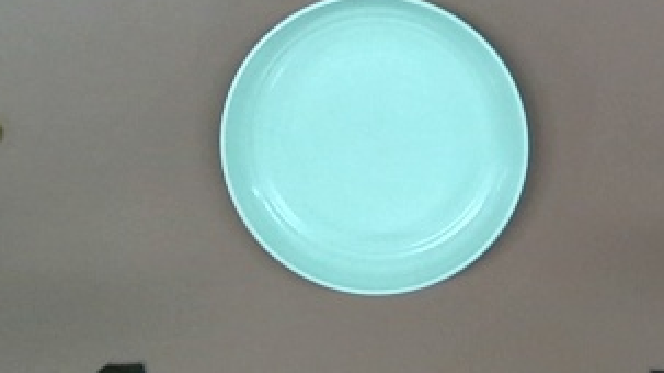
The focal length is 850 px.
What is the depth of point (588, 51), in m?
0.56
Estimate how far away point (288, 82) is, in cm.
56.0
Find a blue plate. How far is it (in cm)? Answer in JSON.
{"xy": [375, 126], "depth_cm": 56.7}
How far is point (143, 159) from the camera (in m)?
0.57
